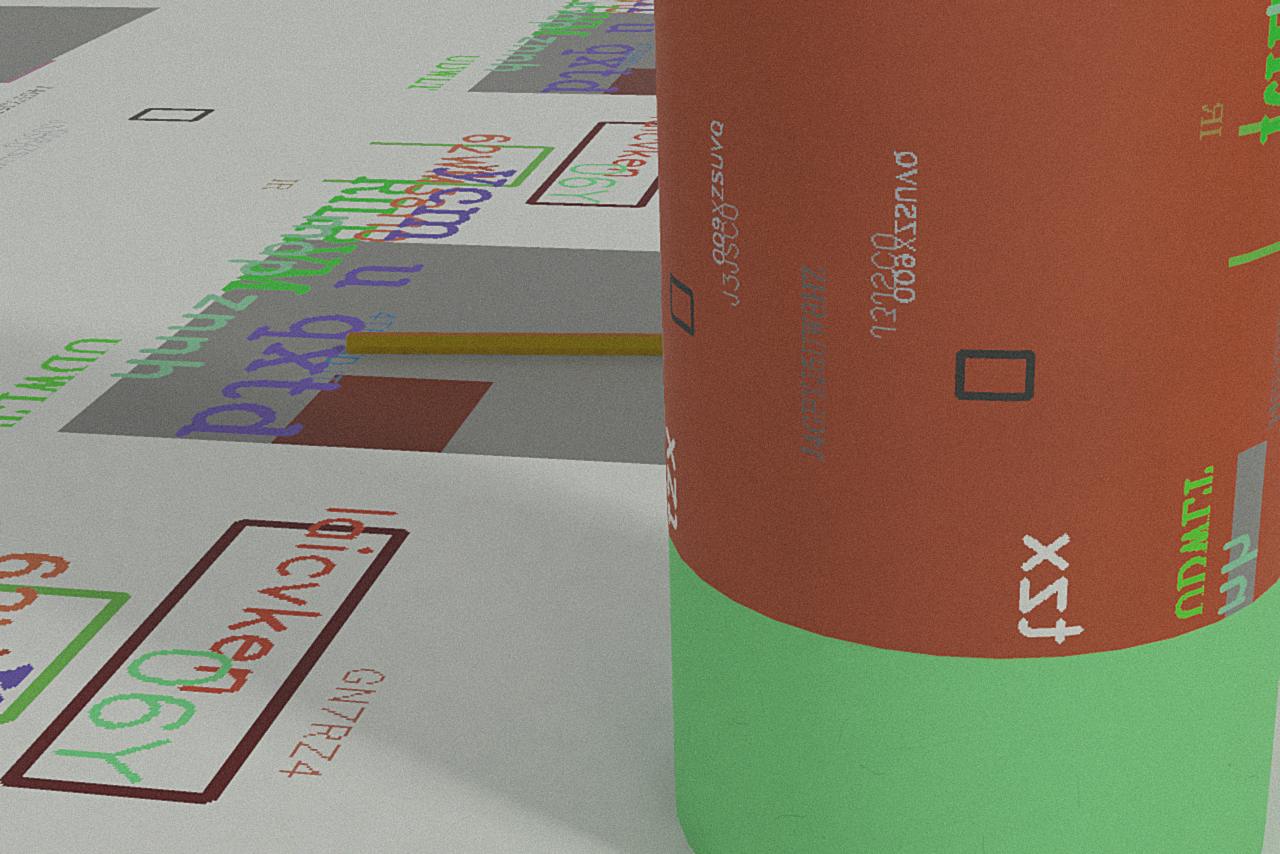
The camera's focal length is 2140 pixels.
What's the distance from my viewpoint to the hex key at pixel (505, 343)? 44.0 cm or so.
What's the distance from my viewpoint to the surface at (553, 348)? 43.9 cm or so.
What's the distance from my viewpoint to the surface at (1277, 748)? 28.8 cm or so.
What's the distance from my viewpoint to the surface at (504, 709)? 30.4 cm or so.
What's the distance from my viewpoint to the surface at (803, 483)? 23.1 cm or so.
What's the distance from my viewpoint to the surface at (803, 491)? 23.2 cm or so.
